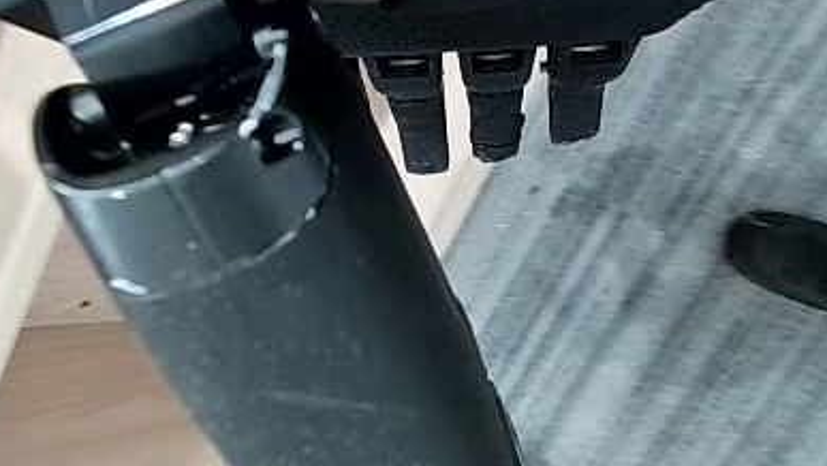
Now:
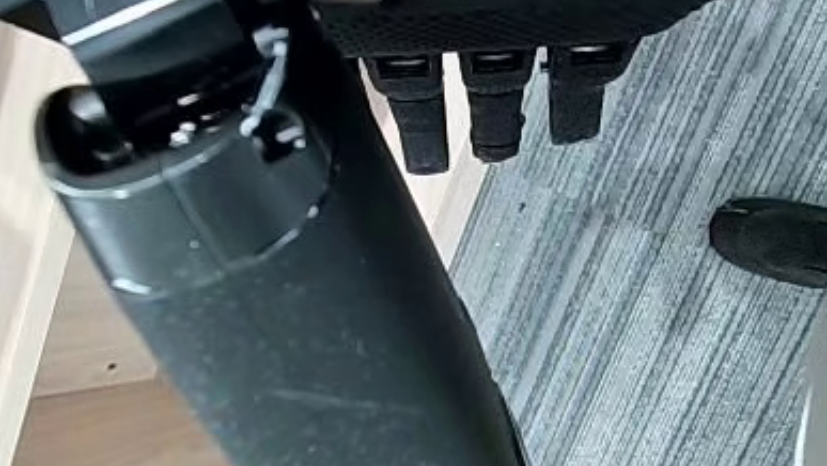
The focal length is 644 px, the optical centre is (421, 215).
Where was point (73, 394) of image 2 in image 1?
[42, 329]
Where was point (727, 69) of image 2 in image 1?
[766, 76]
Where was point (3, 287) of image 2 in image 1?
out of view
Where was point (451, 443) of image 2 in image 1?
on the gripper
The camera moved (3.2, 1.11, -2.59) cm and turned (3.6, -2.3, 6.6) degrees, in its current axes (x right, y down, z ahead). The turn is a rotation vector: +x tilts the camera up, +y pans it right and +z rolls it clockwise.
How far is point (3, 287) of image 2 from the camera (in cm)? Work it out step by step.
Match in image 1: out of view, so can't triangulate
Depth ~ 38.3 cm
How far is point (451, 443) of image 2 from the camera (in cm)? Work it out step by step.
Match in image 1: it moves with the camera, so can't triangulate
Depth ~ 7.6 cm
